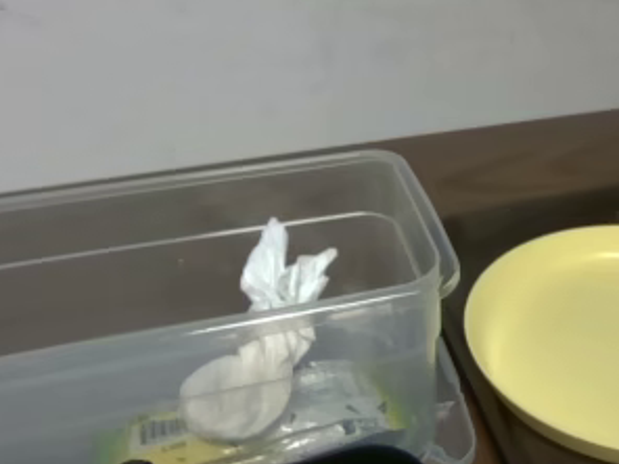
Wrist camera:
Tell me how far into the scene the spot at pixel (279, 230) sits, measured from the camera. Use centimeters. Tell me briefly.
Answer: Seen from the camera, the spot at pixel (279, 230) lies at a depth of 35.2 cm.
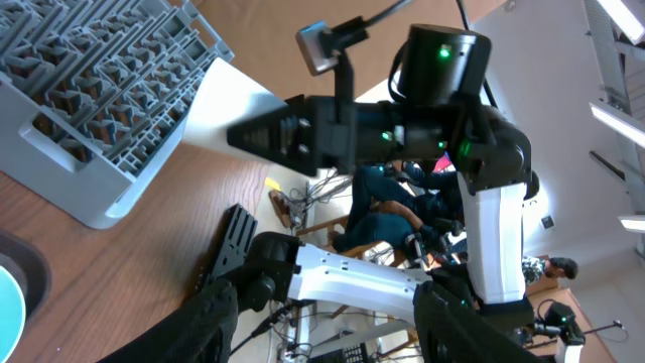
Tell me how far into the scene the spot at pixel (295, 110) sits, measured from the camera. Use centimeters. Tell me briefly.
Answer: Seen from the camera, the spot at pixel (295, 110) lies at a depth of 25.5 cm.
